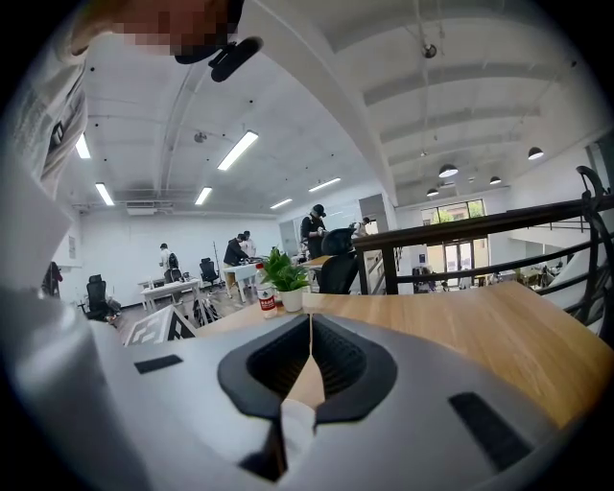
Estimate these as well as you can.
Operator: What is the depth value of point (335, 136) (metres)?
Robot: I'd estimate 3.314 metres.
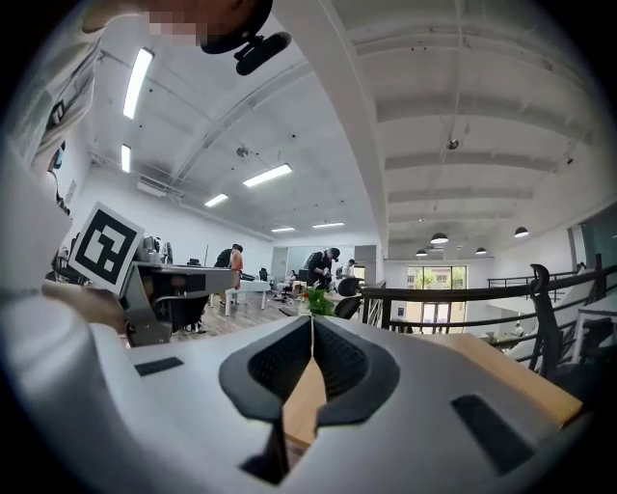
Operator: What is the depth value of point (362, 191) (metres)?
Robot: I'd estimate 4.303 metres.
